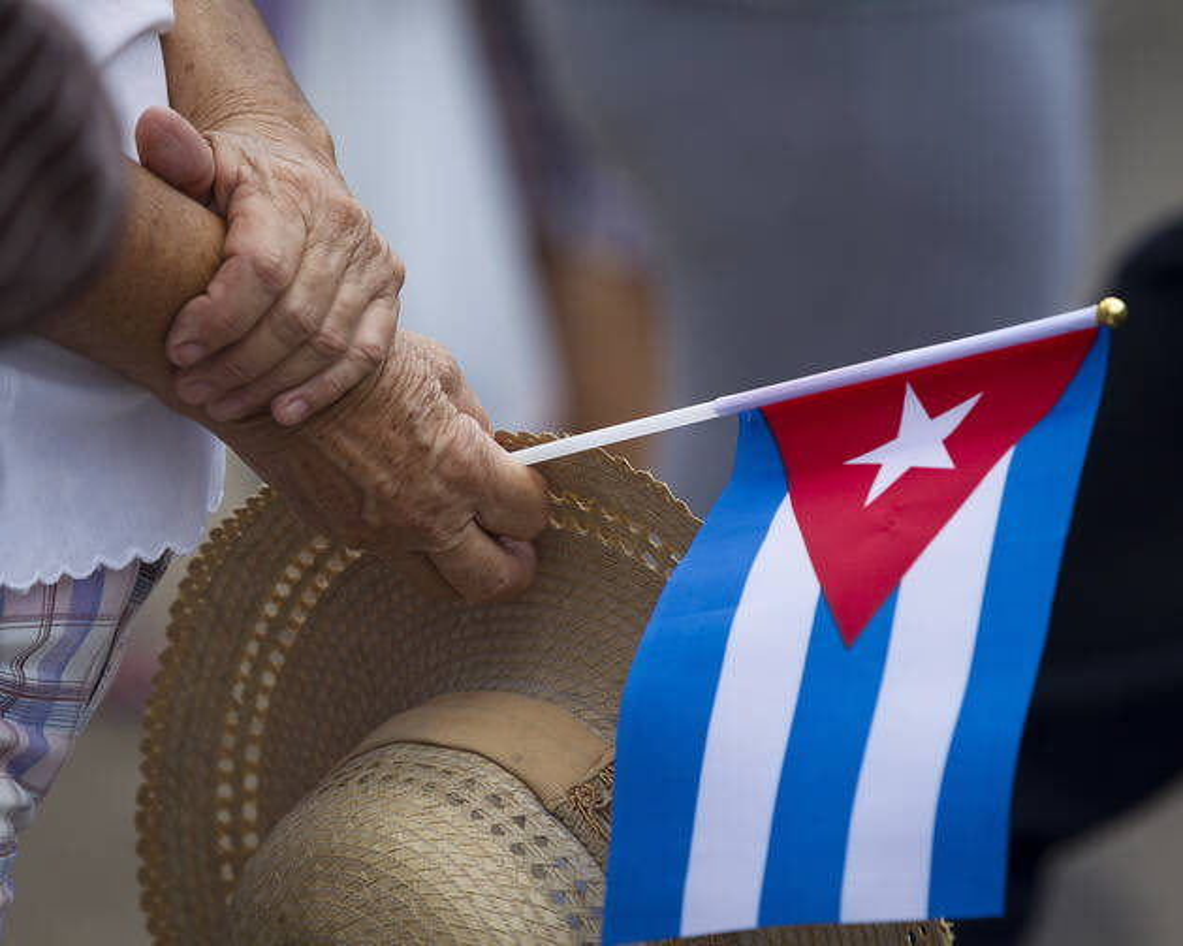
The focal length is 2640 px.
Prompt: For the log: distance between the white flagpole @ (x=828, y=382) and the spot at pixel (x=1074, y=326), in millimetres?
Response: 90

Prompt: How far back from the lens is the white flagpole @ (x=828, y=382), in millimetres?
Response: 946

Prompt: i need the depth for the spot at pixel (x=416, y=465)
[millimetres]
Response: 958

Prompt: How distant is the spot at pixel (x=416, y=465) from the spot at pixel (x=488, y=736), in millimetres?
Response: 106

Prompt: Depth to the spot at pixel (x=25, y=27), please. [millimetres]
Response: 716

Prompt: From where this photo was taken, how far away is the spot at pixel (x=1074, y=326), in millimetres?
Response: 917

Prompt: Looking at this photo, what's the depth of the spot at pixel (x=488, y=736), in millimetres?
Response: 980

